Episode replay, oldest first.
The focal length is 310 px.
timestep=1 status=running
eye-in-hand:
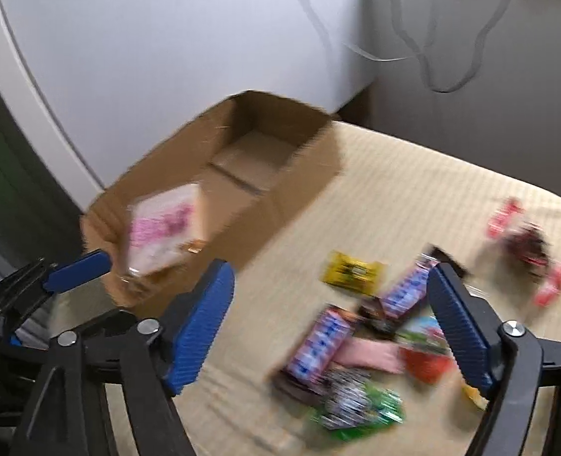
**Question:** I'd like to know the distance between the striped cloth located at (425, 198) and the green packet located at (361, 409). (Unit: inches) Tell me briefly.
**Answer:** About 7.7 inches apart.

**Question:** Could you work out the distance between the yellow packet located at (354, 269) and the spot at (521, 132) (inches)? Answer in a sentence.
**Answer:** The distance is about 20.7 inches.

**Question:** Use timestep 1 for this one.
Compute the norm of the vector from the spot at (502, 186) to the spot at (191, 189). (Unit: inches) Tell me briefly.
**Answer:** Approximately 12.4 inches.

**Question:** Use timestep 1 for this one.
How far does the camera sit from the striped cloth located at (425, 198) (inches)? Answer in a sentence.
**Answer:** The camera is 10.3 inches from the striped cloth located at (425, 198).

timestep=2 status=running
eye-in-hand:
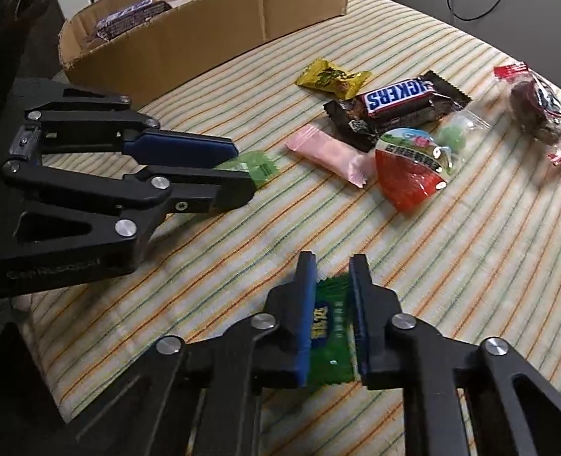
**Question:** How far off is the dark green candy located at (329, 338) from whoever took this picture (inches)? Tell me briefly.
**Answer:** Around 3.9 inches.

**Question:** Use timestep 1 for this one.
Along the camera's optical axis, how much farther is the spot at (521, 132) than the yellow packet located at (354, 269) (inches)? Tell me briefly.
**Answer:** Close to 8.7 inches.

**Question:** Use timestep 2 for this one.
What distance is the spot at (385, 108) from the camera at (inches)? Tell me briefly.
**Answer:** Approximately 5.8 inches.

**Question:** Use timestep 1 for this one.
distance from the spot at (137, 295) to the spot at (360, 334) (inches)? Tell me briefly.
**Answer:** roughly 7.6 inches

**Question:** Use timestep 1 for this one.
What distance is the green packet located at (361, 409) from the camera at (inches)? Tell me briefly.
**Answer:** Roughly 6.3 inches.

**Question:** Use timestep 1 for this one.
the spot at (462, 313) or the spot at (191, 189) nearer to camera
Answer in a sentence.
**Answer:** The spot at (462, 313) sits closer.

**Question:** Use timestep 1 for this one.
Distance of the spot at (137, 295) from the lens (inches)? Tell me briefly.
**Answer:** Depth: 10.0 inches.

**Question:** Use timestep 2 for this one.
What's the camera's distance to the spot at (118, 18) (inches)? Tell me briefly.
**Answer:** 6.7 inches, roughly.

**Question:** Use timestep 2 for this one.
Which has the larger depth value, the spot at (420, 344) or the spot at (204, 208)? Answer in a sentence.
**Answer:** It's the spot at (204, 208).

